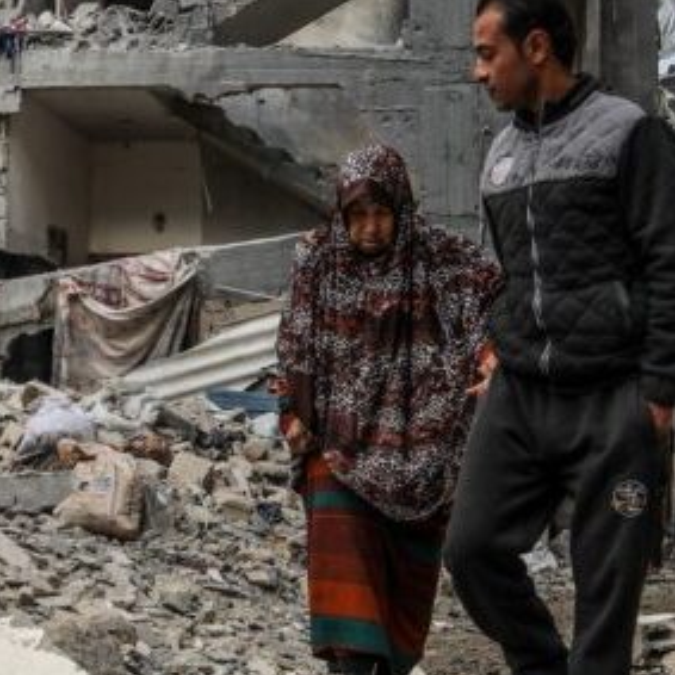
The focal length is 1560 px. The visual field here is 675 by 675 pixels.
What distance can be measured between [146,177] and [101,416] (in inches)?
361

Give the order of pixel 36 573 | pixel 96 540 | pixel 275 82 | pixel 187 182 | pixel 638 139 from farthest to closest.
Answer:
1. pixel 187 182
2. pixel 275 82
3. pixel 96 540
4. pixel 36 573
5. pixel 638 139

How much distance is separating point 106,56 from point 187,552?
33.9 ft

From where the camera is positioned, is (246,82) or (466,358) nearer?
(466,358)

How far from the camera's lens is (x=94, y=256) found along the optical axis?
69.5 ft

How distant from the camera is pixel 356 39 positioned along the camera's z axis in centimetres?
2036

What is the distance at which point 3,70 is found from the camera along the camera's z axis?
18.2 metres

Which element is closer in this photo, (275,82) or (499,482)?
(499,482)

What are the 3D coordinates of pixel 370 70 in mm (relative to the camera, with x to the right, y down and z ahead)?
(374, -2994, 17488)

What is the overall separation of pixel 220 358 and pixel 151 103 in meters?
5.07

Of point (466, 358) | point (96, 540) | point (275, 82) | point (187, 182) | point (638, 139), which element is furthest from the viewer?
point (187, 182)

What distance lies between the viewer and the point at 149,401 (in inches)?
540

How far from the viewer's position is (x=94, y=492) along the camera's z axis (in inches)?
346

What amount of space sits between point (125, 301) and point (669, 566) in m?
5.94

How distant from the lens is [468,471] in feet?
13.1

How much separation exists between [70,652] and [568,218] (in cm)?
202

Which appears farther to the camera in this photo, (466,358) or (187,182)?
(187,182)

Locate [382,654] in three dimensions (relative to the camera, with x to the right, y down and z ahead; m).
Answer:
(0.13, 0.91, 4.50)

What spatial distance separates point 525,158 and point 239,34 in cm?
1473

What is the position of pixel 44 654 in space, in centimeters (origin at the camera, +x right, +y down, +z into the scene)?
(-77, 83, 410)

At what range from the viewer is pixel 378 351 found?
474 cm

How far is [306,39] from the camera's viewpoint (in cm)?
2048

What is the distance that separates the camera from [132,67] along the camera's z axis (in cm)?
1782
